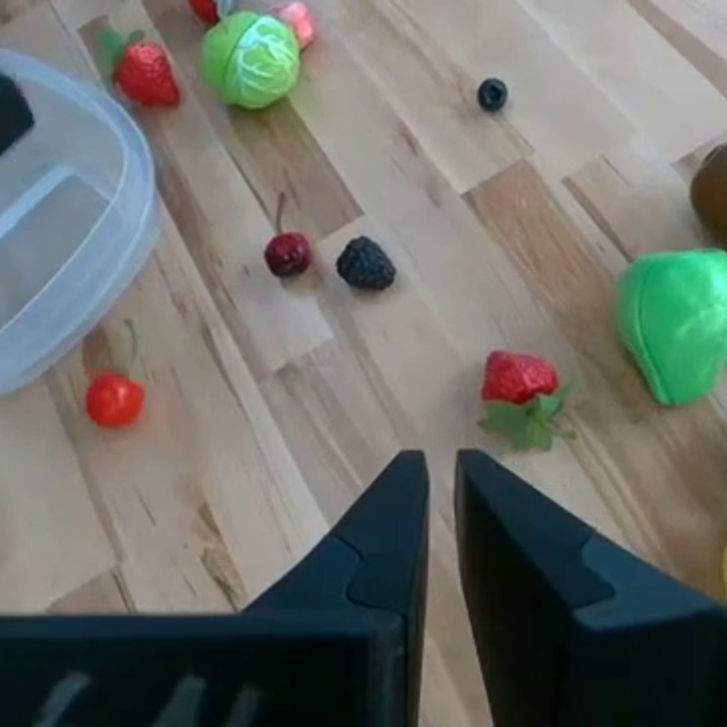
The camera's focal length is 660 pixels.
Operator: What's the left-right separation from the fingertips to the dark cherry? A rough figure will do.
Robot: 56 millimetres to the left.
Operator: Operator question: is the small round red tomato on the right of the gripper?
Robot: No.
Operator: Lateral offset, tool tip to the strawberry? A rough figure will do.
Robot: 44 millimetres to the right.
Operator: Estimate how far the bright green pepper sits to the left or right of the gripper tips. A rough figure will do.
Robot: 102 millimetres to the right.
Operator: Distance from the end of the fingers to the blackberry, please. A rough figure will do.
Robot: 205 millimetres.
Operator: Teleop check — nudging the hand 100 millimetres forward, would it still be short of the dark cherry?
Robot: Yes.
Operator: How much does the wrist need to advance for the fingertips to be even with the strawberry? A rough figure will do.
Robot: 146 millimetres.
